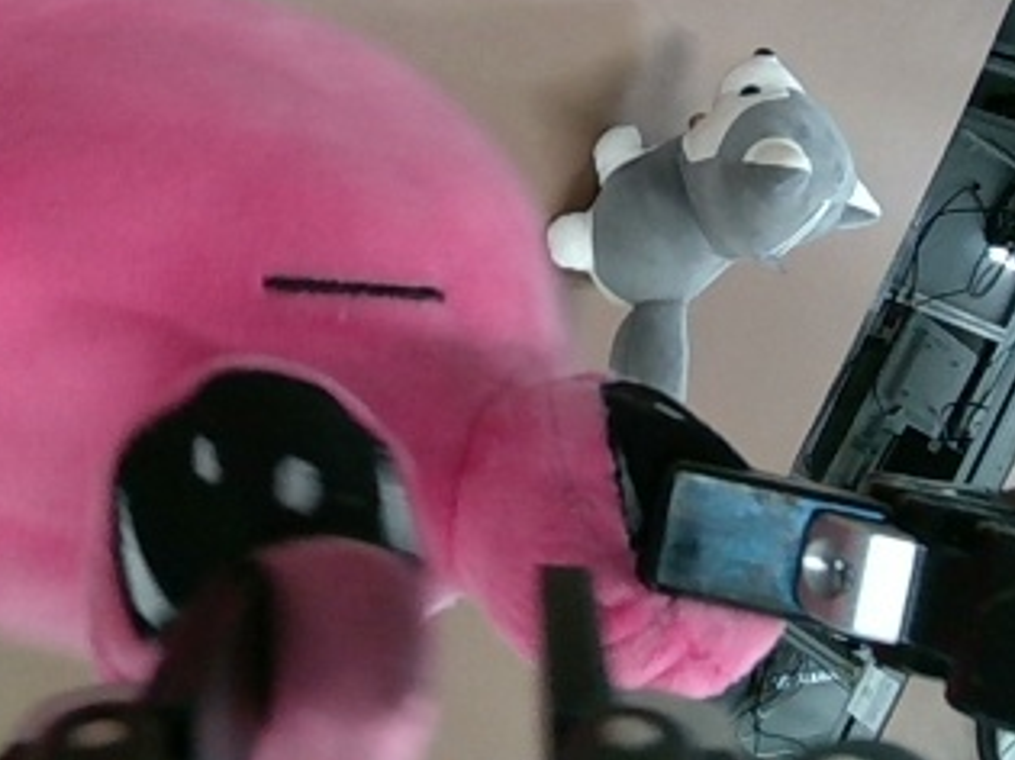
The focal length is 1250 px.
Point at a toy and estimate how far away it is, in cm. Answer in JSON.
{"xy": [56, 285], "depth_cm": 23.2}
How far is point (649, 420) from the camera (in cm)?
27.3
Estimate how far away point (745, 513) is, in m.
0.262
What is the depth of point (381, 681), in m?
0.160
